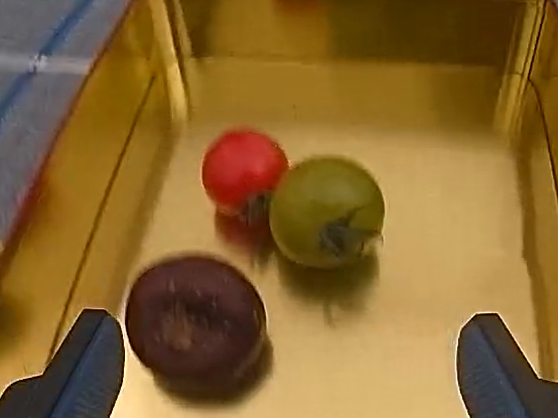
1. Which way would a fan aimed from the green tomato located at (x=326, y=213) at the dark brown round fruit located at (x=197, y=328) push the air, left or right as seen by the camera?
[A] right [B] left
B
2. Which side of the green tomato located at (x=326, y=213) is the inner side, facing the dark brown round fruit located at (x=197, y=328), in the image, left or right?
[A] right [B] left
B
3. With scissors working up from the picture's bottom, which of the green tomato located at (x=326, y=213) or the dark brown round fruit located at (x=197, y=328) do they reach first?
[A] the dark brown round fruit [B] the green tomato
A
